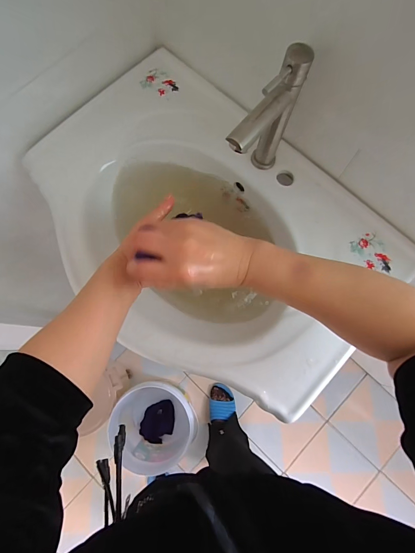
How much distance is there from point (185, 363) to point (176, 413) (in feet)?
2.586

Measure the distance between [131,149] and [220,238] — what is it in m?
0.339

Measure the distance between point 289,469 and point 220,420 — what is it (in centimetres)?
30.4

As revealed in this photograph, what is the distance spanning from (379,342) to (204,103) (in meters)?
0.474

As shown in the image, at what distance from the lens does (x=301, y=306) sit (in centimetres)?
29.1

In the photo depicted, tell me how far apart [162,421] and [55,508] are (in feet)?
3.071

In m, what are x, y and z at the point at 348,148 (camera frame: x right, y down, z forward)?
(0.221, -0.201, 0.463)

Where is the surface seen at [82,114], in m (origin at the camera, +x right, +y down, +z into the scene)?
(-0.217, -0.281, 0.517)

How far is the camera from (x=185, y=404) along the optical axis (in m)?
0.925

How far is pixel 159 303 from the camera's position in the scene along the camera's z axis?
1.636ft

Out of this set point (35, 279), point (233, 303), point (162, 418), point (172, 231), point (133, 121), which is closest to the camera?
point (172, 231)

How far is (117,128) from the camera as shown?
1.726 ft

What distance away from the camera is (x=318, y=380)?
0.411 m

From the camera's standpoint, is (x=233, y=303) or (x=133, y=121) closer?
(x=233, y=303)

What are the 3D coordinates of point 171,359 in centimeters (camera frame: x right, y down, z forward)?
(-5.1, 11.8, 42.4)

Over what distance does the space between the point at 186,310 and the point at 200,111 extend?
352 millimetres

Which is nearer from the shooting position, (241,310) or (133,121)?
(241,310)

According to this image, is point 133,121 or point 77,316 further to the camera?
point 133,121

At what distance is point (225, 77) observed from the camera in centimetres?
50.7

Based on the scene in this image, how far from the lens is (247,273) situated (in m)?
0.293

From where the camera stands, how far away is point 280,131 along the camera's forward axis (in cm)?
42.5

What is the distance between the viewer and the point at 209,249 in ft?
0.924

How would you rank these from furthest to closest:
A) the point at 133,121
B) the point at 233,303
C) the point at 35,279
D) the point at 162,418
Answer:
the point at 162,418
the point at 35,279
the point at 133,121
the point at 233,303
